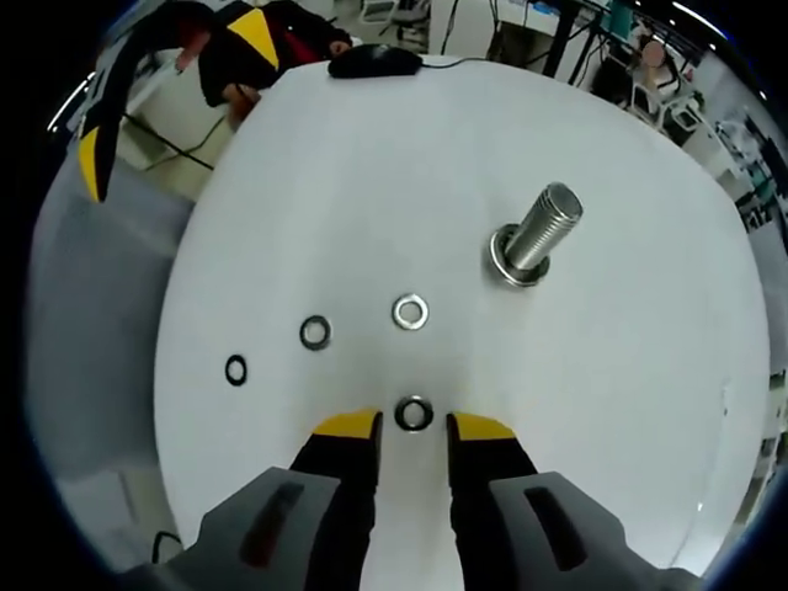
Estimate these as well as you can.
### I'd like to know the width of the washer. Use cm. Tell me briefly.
Best guess: 2.0 centimeters.

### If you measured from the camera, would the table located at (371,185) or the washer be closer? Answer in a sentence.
The washer is closer to the camera.

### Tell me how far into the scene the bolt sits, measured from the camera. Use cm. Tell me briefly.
Approximately 9.9 centimeters.

